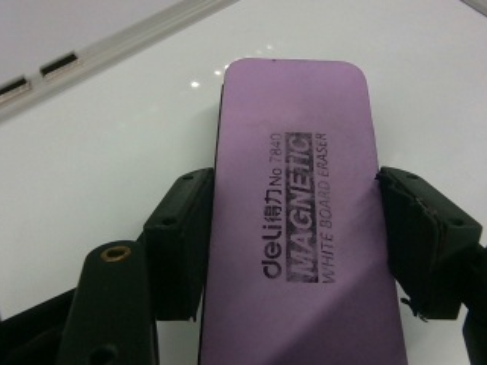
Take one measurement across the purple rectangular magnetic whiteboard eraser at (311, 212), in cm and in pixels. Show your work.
Actual size ≈ 4.5 cm
Edge pixels: (213, 212), (382, 212)
Size in pixels = 382 − 213 = 169 px
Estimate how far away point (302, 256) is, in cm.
8.2
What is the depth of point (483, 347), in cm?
6.3
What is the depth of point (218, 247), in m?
0.083
